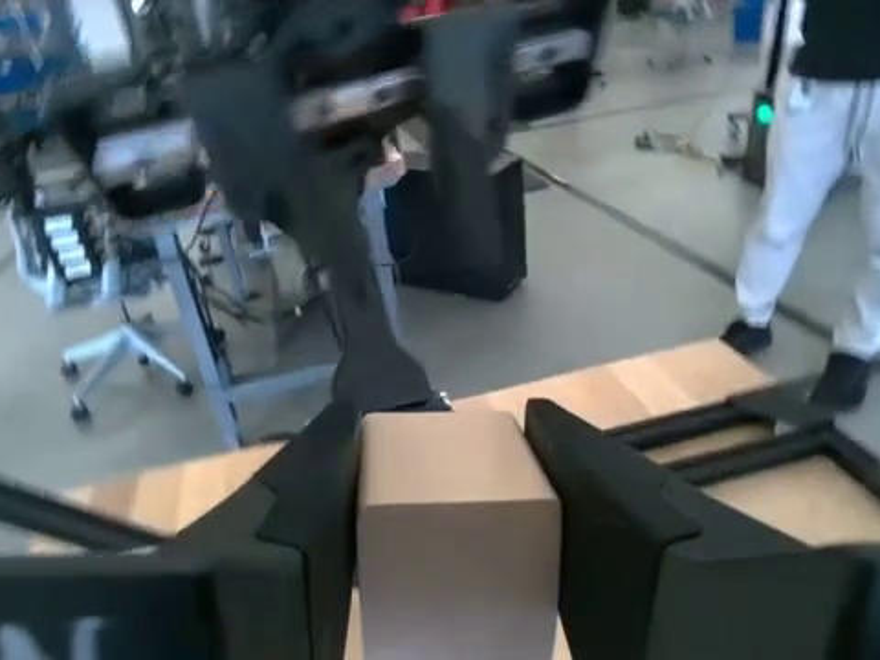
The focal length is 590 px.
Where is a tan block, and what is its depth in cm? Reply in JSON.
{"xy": [448, 481], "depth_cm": 8.8}
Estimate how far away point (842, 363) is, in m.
1.610
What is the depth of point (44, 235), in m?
1.479
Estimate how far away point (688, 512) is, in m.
0.064
